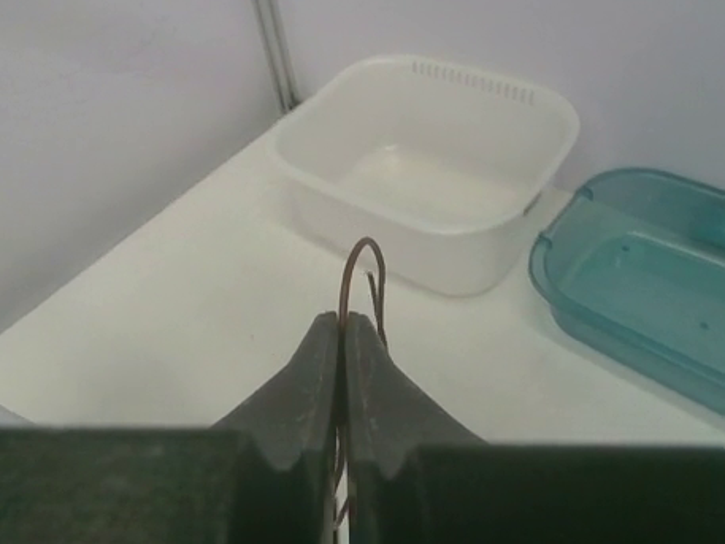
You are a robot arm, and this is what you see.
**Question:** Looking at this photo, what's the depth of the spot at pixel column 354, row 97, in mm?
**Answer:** Roughly 881mm from the viewpoint.

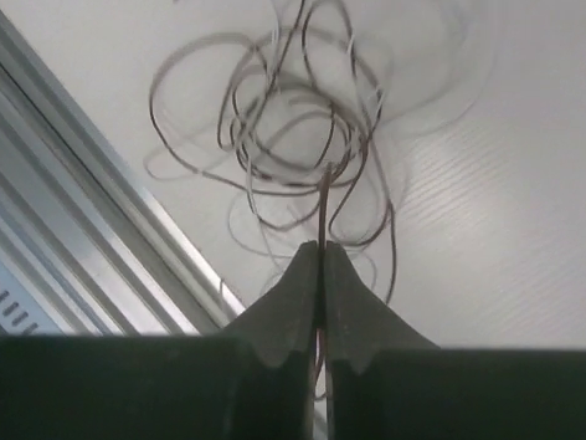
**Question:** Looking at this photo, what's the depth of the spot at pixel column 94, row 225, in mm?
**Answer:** Roughly 356mm from the viewpoint.

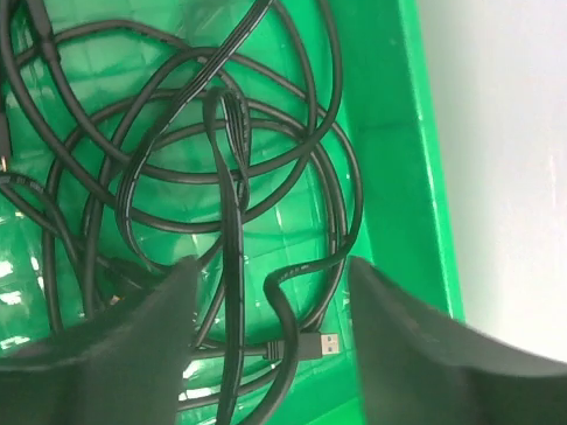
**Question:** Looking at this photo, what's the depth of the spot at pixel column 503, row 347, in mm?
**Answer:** Roughly 82mm from the viewpoint.

